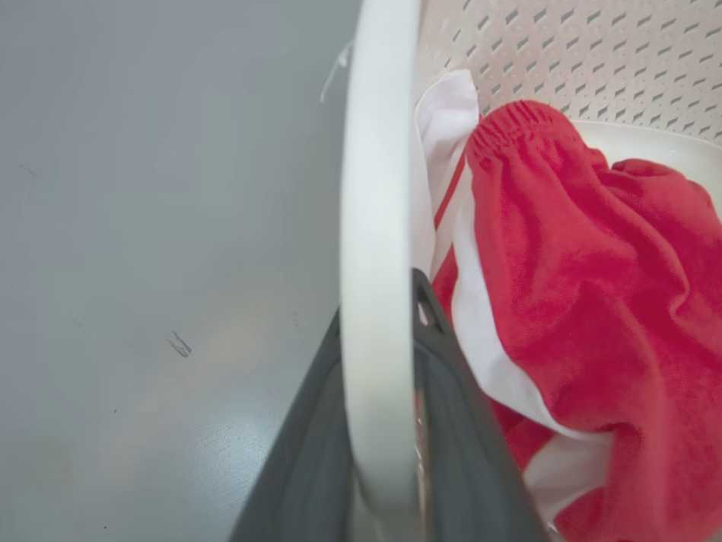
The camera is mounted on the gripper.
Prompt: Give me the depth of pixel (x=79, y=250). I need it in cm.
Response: It's 23.8 cm away.

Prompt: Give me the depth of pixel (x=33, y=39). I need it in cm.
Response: It's 24.3 cm away.

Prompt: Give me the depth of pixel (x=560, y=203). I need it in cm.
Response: It's 12.8 cm away.

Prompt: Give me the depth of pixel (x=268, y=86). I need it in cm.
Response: It's 25.0 cm away.

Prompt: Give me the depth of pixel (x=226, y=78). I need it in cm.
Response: It's 24.9 cm away.

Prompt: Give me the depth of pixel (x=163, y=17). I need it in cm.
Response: It's 24.7 cm away.

